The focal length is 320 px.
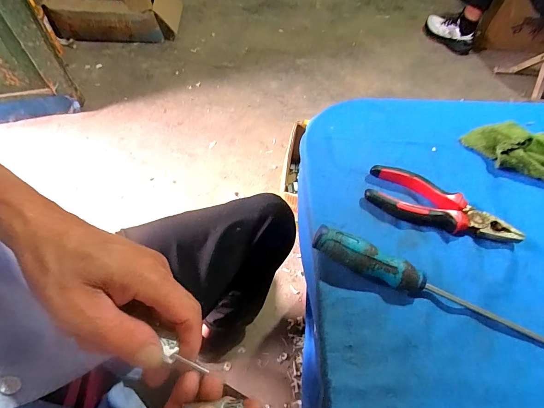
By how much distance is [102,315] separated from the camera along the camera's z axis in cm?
20.6

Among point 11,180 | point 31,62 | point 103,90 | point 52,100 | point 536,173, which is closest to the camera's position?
point 11,180

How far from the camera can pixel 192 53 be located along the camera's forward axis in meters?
1.55

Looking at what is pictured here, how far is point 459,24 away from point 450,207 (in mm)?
1662

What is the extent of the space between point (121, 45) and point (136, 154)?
2.207ft

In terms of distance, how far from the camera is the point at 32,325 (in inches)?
11.06

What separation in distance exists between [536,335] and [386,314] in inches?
5.26

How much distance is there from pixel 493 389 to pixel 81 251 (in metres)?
0.34

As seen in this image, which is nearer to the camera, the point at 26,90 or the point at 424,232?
the point at 424,232

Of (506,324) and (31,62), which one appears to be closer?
(506,324)

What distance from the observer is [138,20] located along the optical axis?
4.711ft

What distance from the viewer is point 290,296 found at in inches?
36.90

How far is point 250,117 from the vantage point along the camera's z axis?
132.1cm

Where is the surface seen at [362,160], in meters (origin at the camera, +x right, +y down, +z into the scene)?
(0.110, -0.053, 0.391)

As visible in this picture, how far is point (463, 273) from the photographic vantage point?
315mm

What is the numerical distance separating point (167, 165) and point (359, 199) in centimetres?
95.3

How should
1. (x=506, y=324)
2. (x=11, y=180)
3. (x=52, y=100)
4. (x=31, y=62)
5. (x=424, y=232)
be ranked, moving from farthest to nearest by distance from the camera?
1. (x=52, y=100)
2. (x=31, y=62)
3. (x=424, y=232)
4. (x=506, y=324)
5. (x=11, y=180)

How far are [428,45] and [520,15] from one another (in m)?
0.37

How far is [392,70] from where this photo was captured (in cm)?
158.2

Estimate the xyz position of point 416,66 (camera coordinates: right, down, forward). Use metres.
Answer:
(0.712, -0.680, 1.583)

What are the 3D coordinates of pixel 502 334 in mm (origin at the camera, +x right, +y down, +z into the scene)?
(206, 117, 287)

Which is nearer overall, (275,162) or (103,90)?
(275,162)

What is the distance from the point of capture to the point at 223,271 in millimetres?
487
